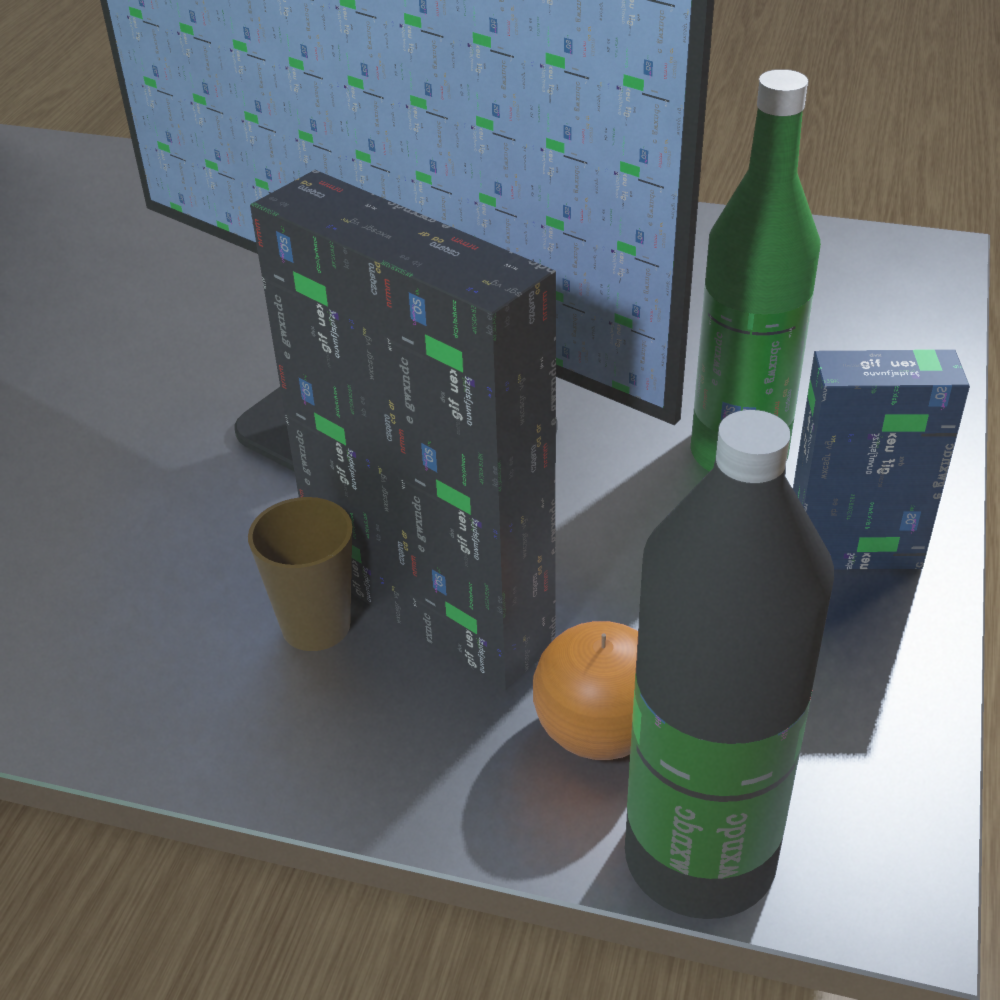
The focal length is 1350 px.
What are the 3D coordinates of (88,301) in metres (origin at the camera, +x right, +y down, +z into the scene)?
(-0.375, -0.181, 1.231)

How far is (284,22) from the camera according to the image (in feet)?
2.92

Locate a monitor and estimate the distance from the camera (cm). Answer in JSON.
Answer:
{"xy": [450, 142], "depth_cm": 85.9}

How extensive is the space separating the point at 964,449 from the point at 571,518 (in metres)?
0.31

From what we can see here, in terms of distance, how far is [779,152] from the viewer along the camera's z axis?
0.87m

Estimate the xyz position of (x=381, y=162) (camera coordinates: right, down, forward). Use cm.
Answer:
(-8.0, -22.7, 90.8)

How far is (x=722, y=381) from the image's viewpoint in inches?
38.26

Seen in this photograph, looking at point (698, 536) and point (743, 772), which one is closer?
point (698, 536)

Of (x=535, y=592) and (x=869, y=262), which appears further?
(x=869, y=262)

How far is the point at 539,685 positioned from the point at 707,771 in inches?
6.53

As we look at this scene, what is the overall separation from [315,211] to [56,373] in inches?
18.81

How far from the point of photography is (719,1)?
337.5 cm

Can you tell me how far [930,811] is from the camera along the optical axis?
2.615ft

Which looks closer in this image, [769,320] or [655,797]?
[655,797]

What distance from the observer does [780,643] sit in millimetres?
601

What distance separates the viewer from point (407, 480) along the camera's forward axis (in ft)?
2.68

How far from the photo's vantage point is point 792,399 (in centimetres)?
99.0

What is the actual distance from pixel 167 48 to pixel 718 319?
444mm
